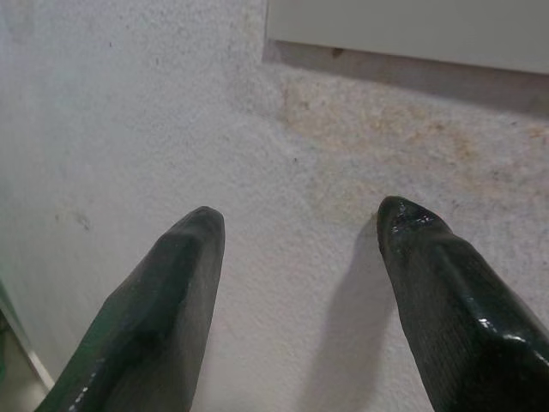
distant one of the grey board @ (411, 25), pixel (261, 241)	pixel (261, 241)
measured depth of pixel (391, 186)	10.8 cm
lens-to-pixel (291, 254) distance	14.6 cm
